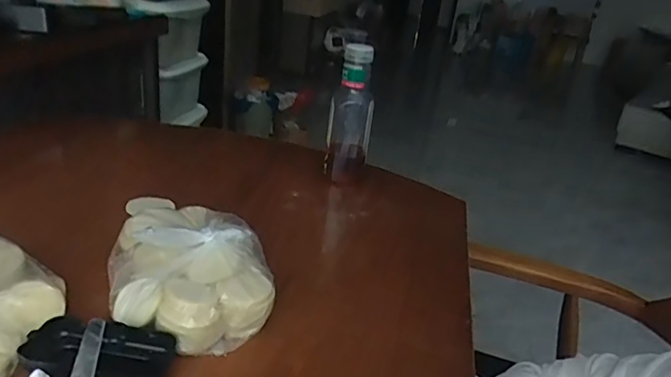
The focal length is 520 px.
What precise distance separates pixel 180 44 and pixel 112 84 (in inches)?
15.25

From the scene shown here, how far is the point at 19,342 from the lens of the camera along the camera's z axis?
400mm

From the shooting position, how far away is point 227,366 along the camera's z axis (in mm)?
430

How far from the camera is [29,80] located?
3.438ft

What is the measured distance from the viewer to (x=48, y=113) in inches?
43.49

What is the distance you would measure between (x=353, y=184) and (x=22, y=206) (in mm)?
715

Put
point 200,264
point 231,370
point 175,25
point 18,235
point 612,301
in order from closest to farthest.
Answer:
point 231,370 < point 200,264 < point 612,301 < point 18,235 < point 175,25

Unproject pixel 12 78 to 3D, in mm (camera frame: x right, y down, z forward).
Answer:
(-625, -213, 1009)

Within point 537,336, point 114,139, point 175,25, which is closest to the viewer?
point 114,139

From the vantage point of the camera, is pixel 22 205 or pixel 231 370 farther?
pixel 22 205

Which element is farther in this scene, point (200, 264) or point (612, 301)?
point (612, 301)

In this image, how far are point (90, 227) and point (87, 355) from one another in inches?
39.53

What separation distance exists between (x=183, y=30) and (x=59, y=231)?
735mm

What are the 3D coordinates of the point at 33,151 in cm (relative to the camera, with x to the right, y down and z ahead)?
(-63.5, -7.8, 109.7)

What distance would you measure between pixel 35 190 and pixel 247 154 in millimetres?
602

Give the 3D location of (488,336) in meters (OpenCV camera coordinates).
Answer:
(0.586, 0.564, 1.995)

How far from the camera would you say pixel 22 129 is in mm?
1055

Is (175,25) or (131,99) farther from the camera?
(175,25)

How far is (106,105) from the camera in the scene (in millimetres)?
1262

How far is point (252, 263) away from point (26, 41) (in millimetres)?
824

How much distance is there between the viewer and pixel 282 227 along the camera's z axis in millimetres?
708

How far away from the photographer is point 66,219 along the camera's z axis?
3.818 feet

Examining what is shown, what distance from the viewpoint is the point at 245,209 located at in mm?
715
